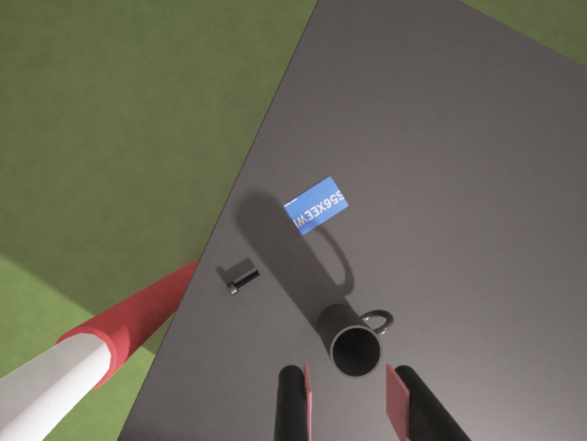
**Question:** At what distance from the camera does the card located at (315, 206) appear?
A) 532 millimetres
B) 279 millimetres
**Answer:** A

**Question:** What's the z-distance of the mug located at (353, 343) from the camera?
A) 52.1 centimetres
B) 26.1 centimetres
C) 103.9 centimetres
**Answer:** A

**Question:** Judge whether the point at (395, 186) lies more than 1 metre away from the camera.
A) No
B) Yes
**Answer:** A

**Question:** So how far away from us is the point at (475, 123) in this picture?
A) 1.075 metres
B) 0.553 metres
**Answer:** B

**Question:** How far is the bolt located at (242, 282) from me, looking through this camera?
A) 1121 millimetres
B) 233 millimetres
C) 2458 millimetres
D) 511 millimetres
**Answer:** D

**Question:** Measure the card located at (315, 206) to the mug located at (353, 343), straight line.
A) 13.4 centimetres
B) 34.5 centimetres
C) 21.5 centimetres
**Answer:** C

